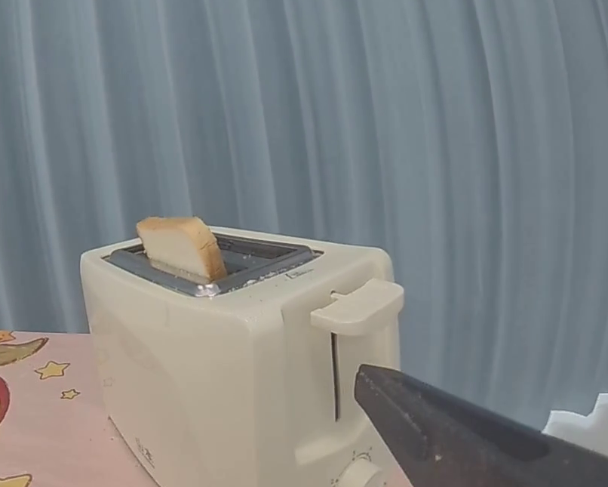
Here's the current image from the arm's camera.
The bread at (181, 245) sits 22 centimeters from the camera.
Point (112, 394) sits 28 centimeters from the camera.
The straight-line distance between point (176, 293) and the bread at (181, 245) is 3 centimeters.
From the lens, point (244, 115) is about 90 centimeters away.
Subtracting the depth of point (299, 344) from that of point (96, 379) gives 20 centimeters.
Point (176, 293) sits 20 centimeters from the camera.
